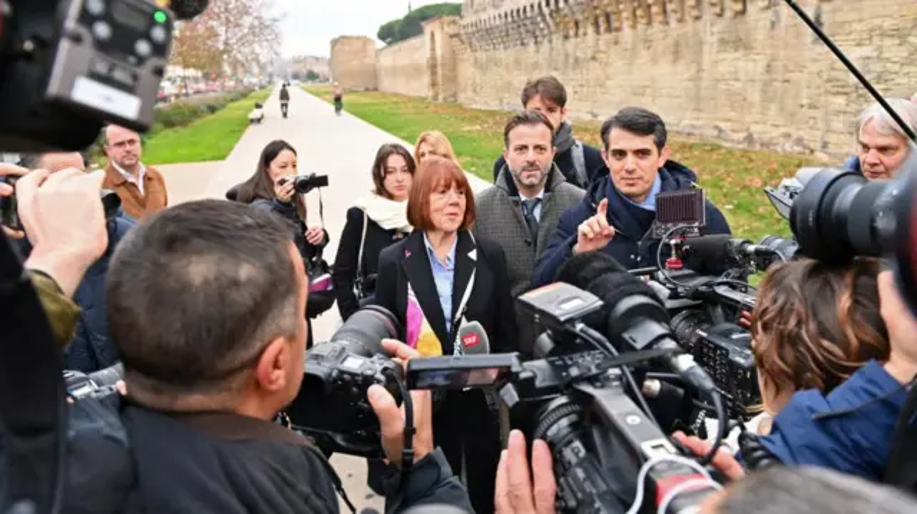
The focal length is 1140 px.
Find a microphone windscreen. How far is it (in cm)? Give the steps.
Position in the image: (586, 268)
Edges: (555, 277), (619, 262)
Apparent size = √((619 - 555)² + (277 - 262)²) = 66 px
True size ≈ 8.7 cm
Depth = focal length · true size / apparent size = 1140 · 8.7 / 66 = 150.3 cm
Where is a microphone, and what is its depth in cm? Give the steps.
Position in the image: (645, 325)
Edges: (599, 277), (711, 394)
Apparent size = √((711 - 599)² + (394 - 277)²) = 162 px
True size ≈ 19.3 cm
Depth = focal length · true size / apparent size = 1140 · 19.3 / 162 = 135.8 cm
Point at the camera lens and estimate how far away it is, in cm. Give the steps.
Position in the image: (844, 216)
Edges: (790, 225), (891, 208)
Apparent size = √((891 - 790)² + (225 - 208)²) = 102 px
True size ≈ 11.8 cm
Depth = focal length · true size / apparent size = 1140 · 11.8 / 102 = 131.9 cm
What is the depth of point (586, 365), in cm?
133.0
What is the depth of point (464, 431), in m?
2.20
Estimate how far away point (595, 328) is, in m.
1.39
